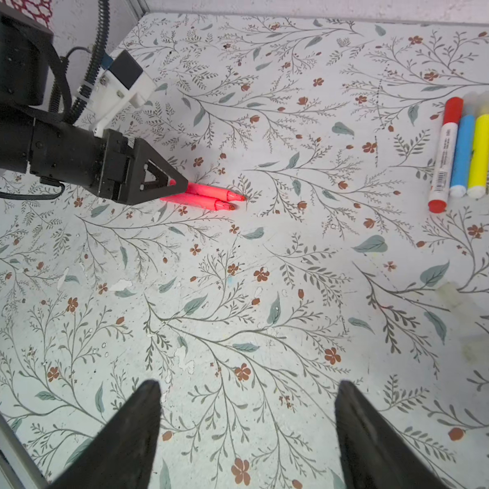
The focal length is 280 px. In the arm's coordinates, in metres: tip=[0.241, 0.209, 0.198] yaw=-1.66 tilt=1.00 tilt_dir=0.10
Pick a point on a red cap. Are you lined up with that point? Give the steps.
Red cap: at (453, 110)
Spot straight below the gripper: (302, 399)
Gap right in the image ≈ 0.204 m
Gap up in the image ≈ 0.275 m
Image right, in the arm's axes = (cos(yaw), sin(yaw)) = (cos(-1.66), sin(-1.66)) = (-0.089, -0.996)
Image up, in the arm's axes = (-sin(yaw), cos(yaw)) = (0.996, -0.089)
Move = gap right × image right + gap up × image up = 0.204 × (-0.089, -0.996) + 0.275 × (0.996, -0.089) = (0.256, -0.228) m
Target = tip + move = (0.241, 0.209) + (0.256, -0.228) = (0.497, -0.019) m
Distance to move = √(0.256² + (-0.228)²) = 0.343 m
Lined up (within 0.02 m)? 0.343 ≥ 0.02, so no
